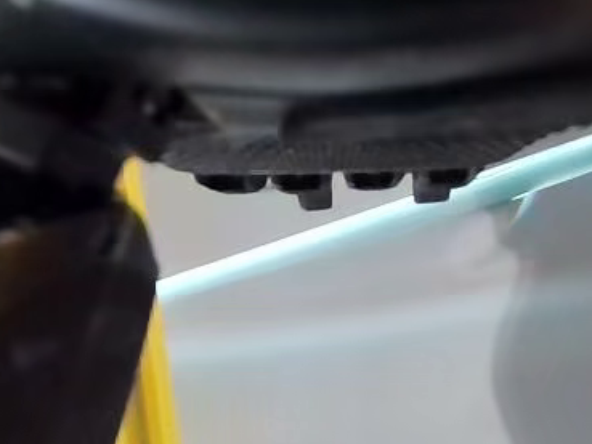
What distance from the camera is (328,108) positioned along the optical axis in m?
0.063

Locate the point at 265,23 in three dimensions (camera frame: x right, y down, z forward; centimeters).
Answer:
(-0.3, -2.0, 5.3)

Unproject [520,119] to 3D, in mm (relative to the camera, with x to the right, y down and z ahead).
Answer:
(30, -13, 66)

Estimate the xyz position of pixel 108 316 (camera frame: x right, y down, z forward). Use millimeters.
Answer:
(-25, 13, 62)

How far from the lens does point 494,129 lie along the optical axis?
0.225ft

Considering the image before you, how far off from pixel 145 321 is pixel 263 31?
0.043m

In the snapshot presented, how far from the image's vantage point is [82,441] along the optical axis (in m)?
0.059

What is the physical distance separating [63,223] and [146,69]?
20 millimetres

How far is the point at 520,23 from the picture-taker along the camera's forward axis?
0.054m

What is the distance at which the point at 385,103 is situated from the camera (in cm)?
6.3

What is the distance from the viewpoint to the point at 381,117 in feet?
0.216

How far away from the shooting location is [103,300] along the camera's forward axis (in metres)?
0.062

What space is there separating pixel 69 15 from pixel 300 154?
0.035 m

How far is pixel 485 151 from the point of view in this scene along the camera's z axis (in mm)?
77

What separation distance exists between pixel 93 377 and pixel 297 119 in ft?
0.139

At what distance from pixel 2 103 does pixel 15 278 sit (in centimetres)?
2.3

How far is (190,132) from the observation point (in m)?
0.068

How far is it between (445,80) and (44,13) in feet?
0.147
